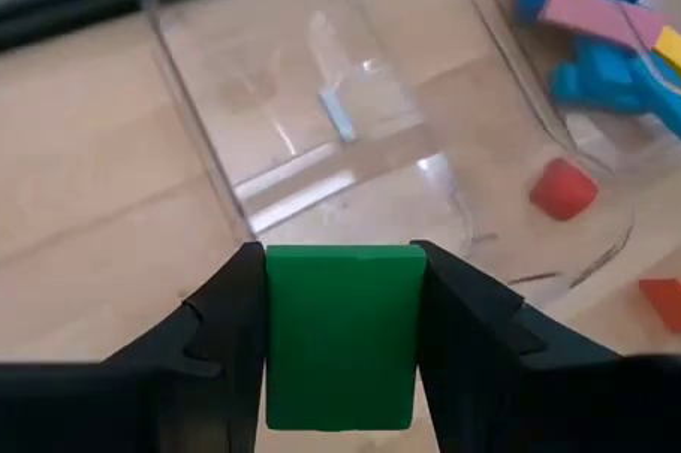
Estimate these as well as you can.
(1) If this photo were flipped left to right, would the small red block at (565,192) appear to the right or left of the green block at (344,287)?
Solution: Left
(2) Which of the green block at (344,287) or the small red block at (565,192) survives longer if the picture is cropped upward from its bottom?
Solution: The small red block
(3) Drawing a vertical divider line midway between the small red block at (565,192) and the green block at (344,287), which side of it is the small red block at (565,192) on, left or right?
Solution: Right
